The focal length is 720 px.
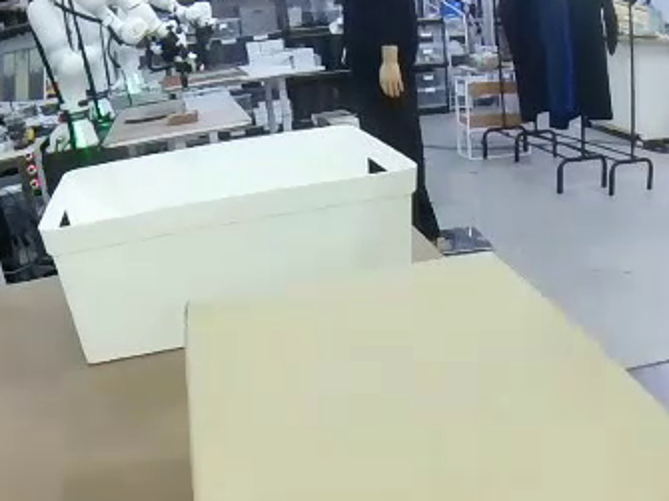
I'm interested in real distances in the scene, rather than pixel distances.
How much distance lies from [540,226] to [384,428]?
3439 millimetres

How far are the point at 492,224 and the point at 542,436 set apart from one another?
11.300ft

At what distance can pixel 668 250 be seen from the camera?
3.176 metres

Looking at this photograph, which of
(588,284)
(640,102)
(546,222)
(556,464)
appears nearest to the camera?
(556,464)

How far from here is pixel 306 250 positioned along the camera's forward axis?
67.0cm

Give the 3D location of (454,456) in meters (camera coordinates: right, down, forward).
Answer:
(0.052, 0.086, 0.296)

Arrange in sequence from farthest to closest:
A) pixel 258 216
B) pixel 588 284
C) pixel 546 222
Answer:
pixel 546 222
pixel 588 284
pixel 258 216

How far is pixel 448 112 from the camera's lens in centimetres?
560.9

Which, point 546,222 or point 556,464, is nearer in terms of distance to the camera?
point 556,464

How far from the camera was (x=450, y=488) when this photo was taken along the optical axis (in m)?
0.277

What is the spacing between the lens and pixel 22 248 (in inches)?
159.77

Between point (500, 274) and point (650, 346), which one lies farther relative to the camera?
point (650, 346)

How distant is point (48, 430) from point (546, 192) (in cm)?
388.8

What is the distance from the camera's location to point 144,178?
0.843 metres

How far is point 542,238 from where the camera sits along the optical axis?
340.4 centimetres

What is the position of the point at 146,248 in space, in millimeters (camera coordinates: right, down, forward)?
(-167, -4, 630)

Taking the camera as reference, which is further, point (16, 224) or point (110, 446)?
point (16, 224)

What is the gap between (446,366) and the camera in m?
0.366

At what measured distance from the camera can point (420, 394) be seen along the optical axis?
0.344 metres

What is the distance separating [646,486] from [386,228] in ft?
1.439

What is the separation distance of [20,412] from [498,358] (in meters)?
0.432

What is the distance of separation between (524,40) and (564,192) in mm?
1016

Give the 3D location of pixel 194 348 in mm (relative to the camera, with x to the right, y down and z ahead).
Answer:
(-80, 56, 408)
